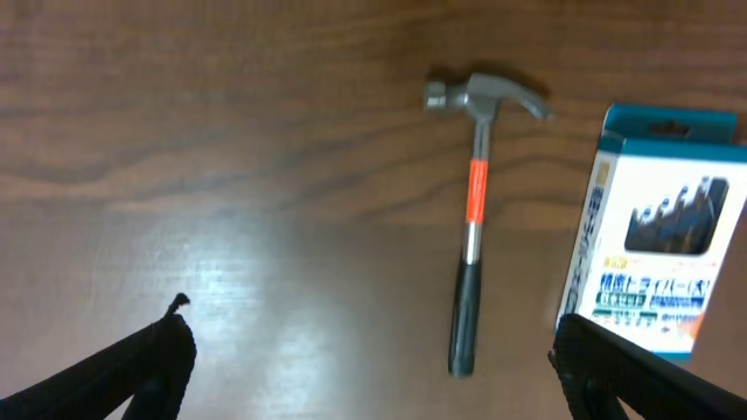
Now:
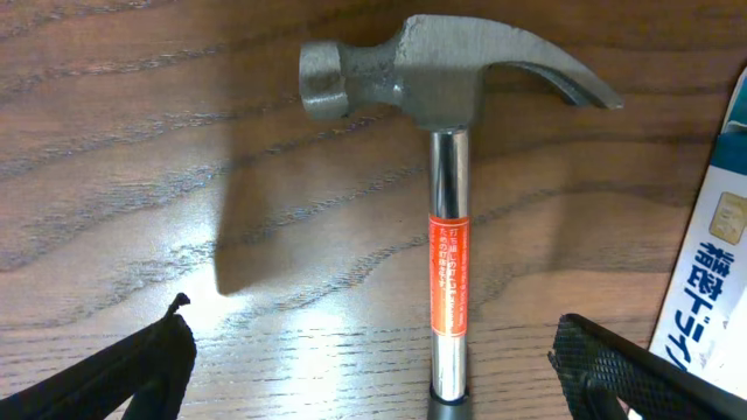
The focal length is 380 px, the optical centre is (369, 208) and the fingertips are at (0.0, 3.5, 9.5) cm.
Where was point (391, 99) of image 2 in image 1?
[463, 104]
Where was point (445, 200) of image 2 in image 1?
[479, 152]
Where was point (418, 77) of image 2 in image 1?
[474, 97]
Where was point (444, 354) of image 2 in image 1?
[471, 233]
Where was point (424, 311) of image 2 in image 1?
[460, 217]
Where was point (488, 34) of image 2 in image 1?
[502, 84]
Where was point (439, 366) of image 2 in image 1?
[467, 242]
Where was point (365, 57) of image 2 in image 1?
[454, 88]
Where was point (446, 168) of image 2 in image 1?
[481, 138]
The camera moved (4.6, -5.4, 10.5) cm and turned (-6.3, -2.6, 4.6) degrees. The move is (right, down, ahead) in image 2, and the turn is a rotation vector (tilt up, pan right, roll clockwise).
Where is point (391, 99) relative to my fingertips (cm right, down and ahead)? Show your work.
In image 1: (463, 104)
Lens distortion: small
Without the rotation = (463, 104) rotated by (6.3, 2.6, -4.6) degrees = (475, 48)
Disparity in x = 475 - 391 = 84 px
Pixels from centre = 475 - 369 = 106 px
Depth = (focal length · move right - pixels from centre · move ahead) / disparity = (380 · 4.6 - 106 · 10.5) / 84 = (1748 - 1113) / 84 = 635 / 84 = 7.6 cm
Right of the camera = (x - centre x) · depth / focal length = (391 - 369) · 7.6 / 380 = 0.4 cm
Down from the camera = (y - centre y) · depth / focal length = (99 - 208) · 7.6 / 380 = -2.2 cm
From the fingertips = (right, down, depth) - fingertips = (0.4, -2.2, 7.6) - (0.0, 3.5, 9.5) = (0.4, -5.7, -1.9) cm
Would the fingertips close on that exact spot? no
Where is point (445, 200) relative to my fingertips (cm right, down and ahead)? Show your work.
In image 1: (479, 152)
Lens distortion: small
Without the rotation = (479, 152) rotated by (6.3, 2.6, -4.6) degrees = (494, 98)
Disparity in y = 98 - 200 = -102 px
Pixels from centre = 98 - 208 = -110 px
Depth = (focal length · move down - pixels from centre · move ahead) / disparity = (380 · (-5.4) - (-110) · 10.5) / (-102) = (-2052 - (-1155)) / (-102) = -897 / (-102) = 8.8 cm
Right of the camera = (x - centre x) · depth / focal length = (445 - 369) · 8.8 / 380 = 1.8 cm
Down from the camera = (y - centre y) · depth / focal length = (200 - 208) · 8.8 / 380 = -0.2 cm
From the fingertips = (right, down, depth) - fingertips = (1.8, -0.2, 8.8) - (0.0, 3.5, 9.5) = (1.8, -3.7, -0.7) cm
Would the fingertips close on that exact spot? no
